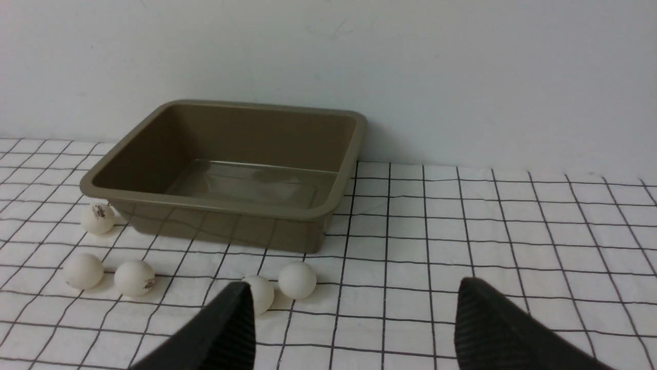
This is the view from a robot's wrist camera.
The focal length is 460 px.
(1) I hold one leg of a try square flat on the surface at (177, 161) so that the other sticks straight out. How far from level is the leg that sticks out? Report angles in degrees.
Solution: 15
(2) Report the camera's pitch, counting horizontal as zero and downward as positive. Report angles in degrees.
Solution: 37
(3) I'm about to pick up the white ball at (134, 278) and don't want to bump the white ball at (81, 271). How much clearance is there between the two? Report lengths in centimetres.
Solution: 3
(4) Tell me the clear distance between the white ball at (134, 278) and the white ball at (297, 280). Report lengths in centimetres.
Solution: 14
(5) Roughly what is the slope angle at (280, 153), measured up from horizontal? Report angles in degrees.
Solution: 85
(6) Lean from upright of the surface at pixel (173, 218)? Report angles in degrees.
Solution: 15
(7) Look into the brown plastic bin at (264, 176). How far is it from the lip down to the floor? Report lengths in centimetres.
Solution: 9
